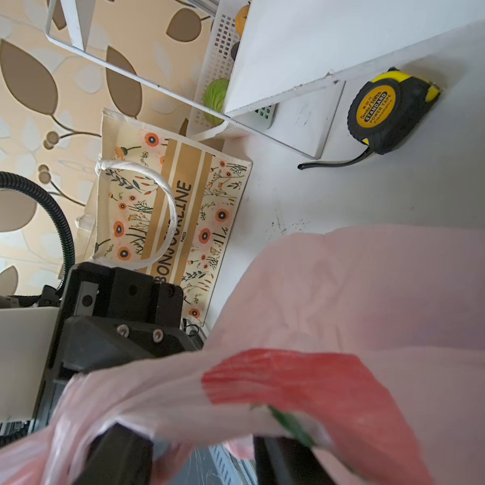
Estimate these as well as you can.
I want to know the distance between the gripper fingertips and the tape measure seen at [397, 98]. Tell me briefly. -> Distance from the fingertips to the tape measure: 318 mm.
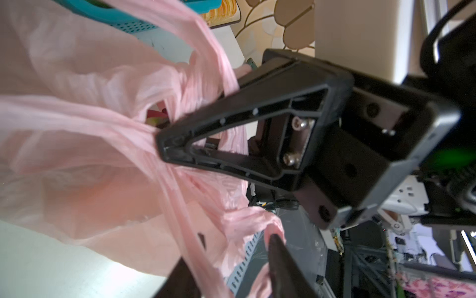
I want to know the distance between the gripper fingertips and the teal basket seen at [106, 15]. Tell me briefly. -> Distance from the fingertips to the teal basket: 219 mm.
